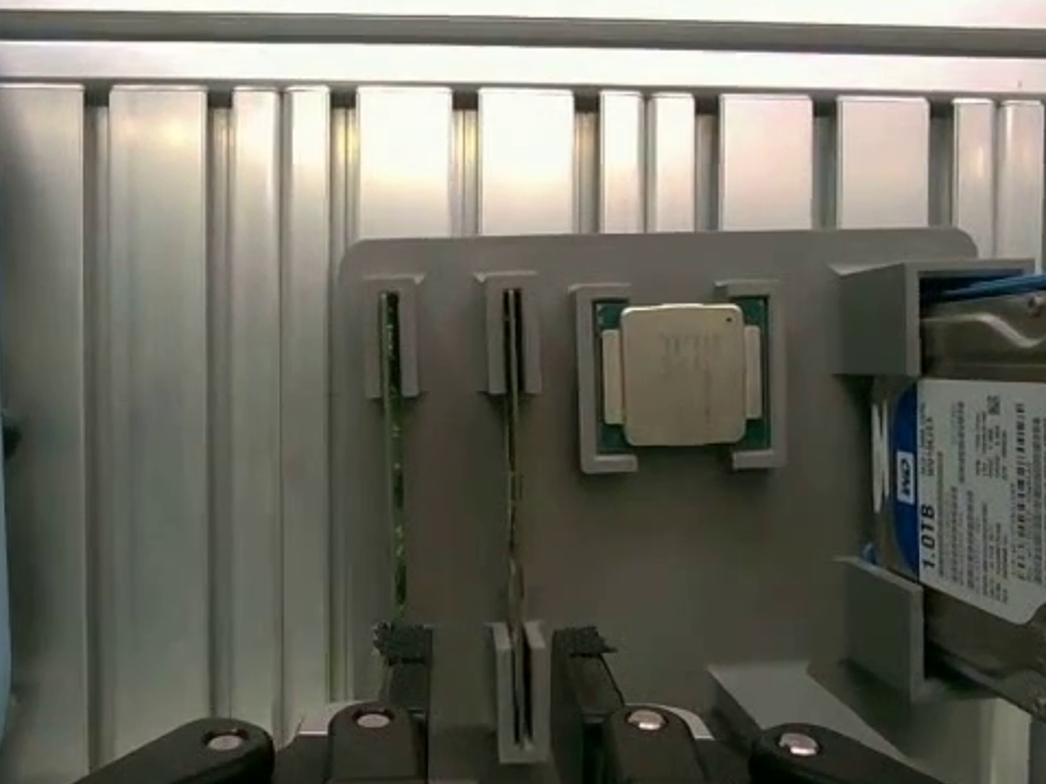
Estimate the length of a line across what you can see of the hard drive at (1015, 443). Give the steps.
True size ≈ 10.5 cm
Opposite edges: (1015, 278), (1015, 702)
Size in the image = 702 - 278 = 424 px
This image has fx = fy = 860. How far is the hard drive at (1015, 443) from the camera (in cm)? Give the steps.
Depth = focal length · true size / size in the image = 860 · 10.5 / 424 = 21.3 cm
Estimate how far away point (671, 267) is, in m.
0.276
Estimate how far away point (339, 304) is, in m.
0.280
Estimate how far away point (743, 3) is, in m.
0.283
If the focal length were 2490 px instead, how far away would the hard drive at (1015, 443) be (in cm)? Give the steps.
Depth = focal length · true size / size in the image = 2490 · 10.5 / 424 = 61.7 cm
